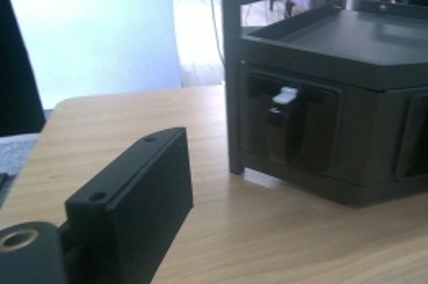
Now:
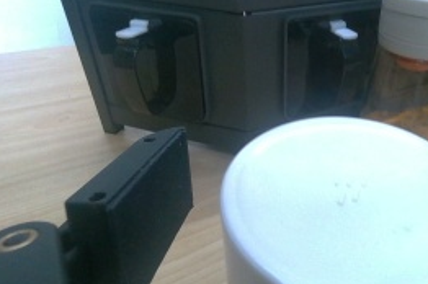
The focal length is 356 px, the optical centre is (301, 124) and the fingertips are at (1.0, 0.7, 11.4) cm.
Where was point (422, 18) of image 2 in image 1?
out of view
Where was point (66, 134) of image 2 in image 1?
[196, 171]
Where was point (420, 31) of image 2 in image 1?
out of view
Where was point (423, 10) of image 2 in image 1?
out of view
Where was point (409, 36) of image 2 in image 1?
out of view
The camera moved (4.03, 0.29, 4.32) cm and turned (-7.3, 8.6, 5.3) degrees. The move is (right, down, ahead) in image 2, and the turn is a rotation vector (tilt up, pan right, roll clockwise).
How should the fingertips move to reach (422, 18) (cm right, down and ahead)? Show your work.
In image 1: out of view, so can't triangulate
Estimated depth ≈ 14.5 cm
Right of the camera = (x - centre x) * depth / focal length = (422 - 301) * 14.5 / 356 = 4.9 cm
Down from the camera = (y - centre y) * depth / focal length = (18 - 124) * 14.5 / 356 = -4.3 cm
From the fingertips = (right, down, depth) - fingertips = (4.9, -4.3, 14.5) - (1.0, 0.7, 11.4) = (3.9, -5.0, 3.1) cm
Between the fingers? no
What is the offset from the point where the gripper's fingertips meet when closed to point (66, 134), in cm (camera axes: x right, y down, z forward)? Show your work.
In image 1: (196, 171)
Lens distortion: small
With the camera's turn undone = (196, 171) rotated by (7.3, -8.6, -5.3) degrees = (139, 139)
Disparity in x = 139 - 66 = 73 px
Pixels from centre = 139 - 301 = -162 px
Depth = (focal length * move right - pixels from centre * move ahead) / disparity = (356 * 4.03 - (-162) * 4.32) / 73 = (1434.68 - (-699.84)) / 73 = 2134.52 / 73 = 29.2 cm
Right of the camera ≈ -19.5 cm
Down from the camera ≈ 0.8 cm
From the fingertips = (right, down, depth) - fingertips = (-19.5, 0.8, 29.2) - (1.0, 0.7, 11.4) = (-20.5, 0.1, 17.8) cm
Between the fingers? no
